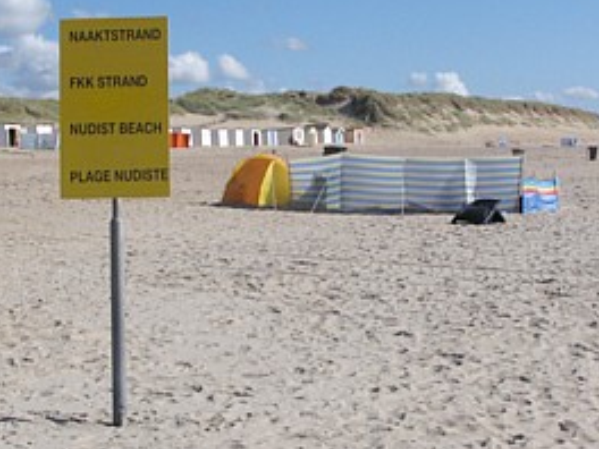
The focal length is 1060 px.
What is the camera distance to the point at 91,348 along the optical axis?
331 inches

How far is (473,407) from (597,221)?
14.2m

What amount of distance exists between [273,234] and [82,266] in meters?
4.55

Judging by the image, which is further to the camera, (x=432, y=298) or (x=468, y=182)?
(x=468, y=182)

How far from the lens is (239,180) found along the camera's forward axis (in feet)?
72.7

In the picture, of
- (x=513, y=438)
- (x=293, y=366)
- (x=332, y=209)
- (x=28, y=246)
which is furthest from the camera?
(x=332, y=209)

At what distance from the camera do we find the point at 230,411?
662 centimetres

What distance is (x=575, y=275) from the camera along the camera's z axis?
12715 mm

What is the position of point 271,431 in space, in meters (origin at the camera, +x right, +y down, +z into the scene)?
(-0.17, 1.19, 6.18)

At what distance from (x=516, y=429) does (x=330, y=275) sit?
640 cm

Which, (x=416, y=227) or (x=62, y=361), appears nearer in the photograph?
(x=62, y=361)

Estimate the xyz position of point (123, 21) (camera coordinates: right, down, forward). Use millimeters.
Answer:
(-990, -1143, 5886)

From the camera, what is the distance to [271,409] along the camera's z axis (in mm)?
6675

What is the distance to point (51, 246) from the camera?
15.2 meters

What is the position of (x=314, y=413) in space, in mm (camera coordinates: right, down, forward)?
(86, 1158, 6578)

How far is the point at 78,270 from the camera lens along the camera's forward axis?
12.7m

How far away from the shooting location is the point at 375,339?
29.3 feet

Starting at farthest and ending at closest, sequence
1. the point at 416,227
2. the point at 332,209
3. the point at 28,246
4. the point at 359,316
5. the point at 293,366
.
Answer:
1. the point at 332,209
2. the point at 416,227
3. the point at 28,246
4. the point at 359,316
5. the point at 293,366

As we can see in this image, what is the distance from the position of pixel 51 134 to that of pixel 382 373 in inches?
2099

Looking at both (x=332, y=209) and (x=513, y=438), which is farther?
(x=332, y=209)

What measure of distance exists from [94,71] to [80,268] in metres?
7.26

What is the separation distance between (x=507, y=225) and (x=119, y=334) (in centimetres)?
1358

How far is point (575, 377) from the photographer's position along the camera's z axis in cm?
759
